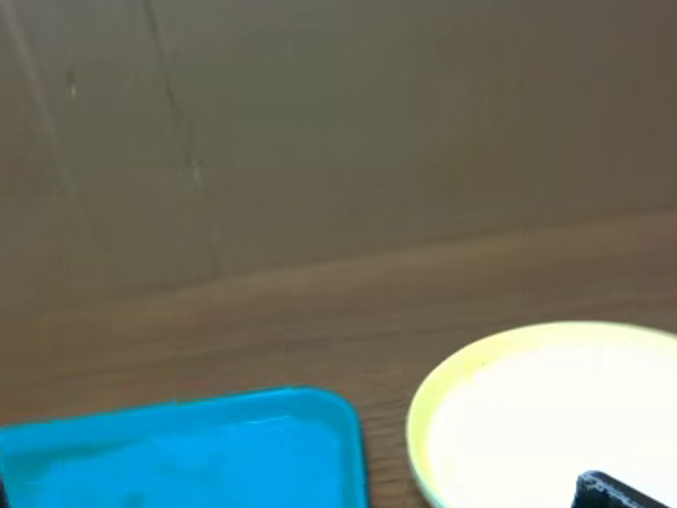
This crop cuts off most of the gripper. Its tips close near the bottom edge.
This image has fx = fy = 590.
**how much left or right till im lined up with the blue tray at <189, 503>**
Left 5.9 cm

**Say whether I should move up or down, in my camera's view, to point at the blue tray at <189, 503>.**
Down

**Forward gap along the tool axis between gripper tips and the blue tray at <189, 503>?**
19.0 cm

